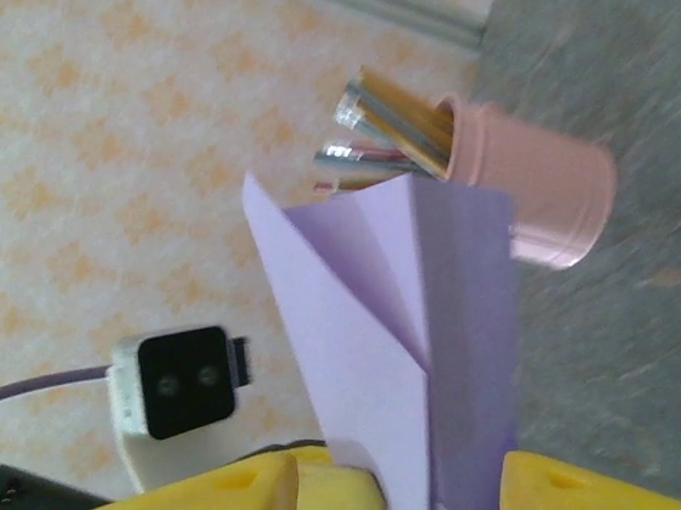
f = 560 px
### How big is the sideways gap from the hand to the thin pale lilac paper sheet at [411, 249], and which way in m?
That's 0.003 metres right.

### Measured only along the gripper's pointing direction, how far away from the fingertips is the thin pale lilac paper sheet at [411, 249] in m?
About 0.082 metres.

